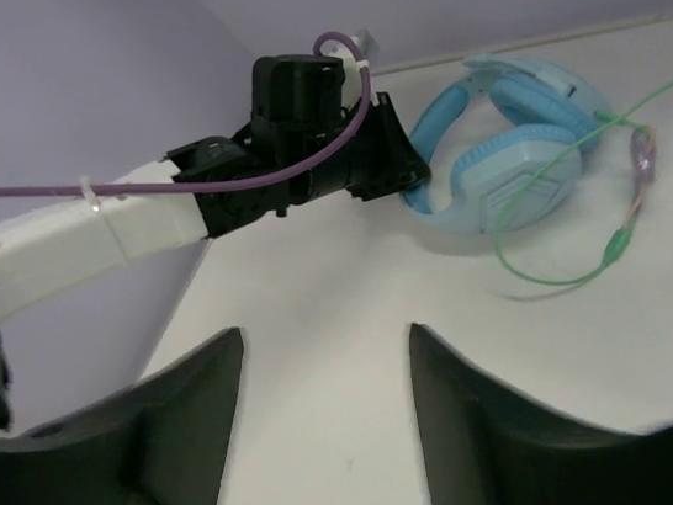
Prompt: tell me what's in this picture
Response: a robot arm with a black gripper and a purple cable along it is holding a pair of light blue headphones on a white surface, with a green cord beside them and two dark gripper fingers in the foreground.

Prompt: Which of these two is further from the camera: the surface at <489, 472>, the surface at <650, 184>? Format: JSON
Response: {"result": "surface at <650, 184>"}

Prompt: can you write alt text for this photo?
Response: a black and white robot arm gripping the band of light blue headphones on a white table.

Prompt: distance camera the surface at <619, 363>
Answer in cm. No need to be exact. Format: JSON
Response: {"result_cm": 35}

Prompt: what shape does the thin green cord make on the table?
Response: a curved loop

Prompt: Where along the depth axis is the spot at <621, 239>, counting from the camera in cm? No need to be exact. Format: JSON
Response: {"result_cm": 39}

